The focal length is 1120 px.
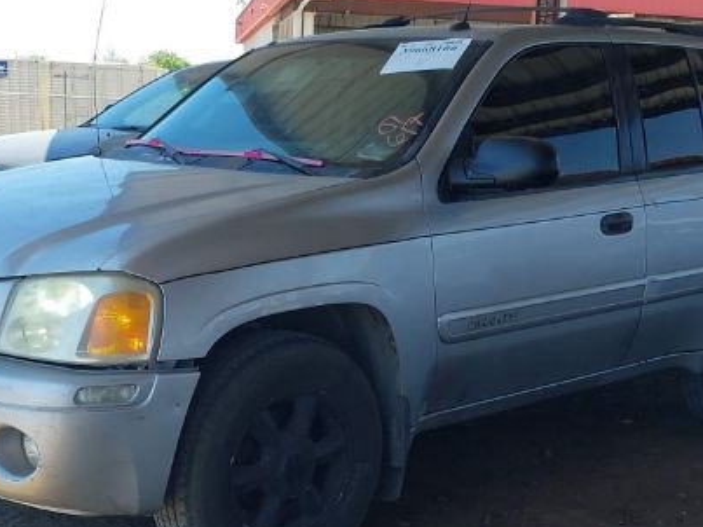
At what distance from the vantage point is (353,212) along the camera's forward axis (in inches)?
146

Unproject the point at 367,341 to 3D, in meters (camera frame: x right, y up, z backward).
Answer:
(0.05, -0.27, -3.86)

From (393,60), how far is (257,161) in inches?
29.2

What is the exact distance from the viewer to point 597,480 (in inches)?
189

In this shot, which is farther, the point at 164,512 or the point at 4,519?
the point at 4,519

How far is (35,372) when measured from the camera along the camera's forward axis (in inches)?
126

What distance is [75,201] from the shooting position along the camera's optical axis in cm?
371

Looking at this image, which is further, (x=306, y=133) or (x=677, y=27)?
(x=677, y=27)

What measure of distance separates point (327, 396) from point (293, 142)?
1118mm

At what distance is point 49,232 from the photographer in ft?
11.2

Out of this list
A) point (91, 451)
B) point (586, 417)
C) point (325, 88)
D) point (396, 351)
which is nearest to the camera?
point (91, 451)

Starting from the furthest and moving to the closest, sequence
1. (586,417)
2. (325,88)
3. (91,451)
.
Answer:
(586,417), (325,88), (91,451)

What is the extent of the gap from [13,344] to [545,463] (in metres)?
2.63

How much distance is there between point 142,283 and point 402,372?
40.9 inches

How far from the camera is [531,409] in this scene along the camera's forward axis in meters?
5.85

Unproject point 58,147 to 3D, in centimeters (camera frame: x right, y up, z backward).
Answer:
(-217, 85, -834)

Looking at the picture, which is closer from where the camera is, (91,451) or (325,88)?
(91,451)

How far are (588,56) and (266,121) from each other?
1.37 m

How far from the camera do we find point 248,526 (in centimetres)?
352

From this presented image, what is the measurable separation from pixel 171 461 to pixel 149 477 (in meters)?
0.09

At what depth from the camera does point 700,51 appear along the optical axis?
530cm

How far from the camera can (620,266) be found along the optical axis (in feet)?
15.1

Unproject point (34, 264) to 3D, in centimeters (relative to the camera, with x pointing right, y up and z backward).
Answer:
(-94, 0, -331)
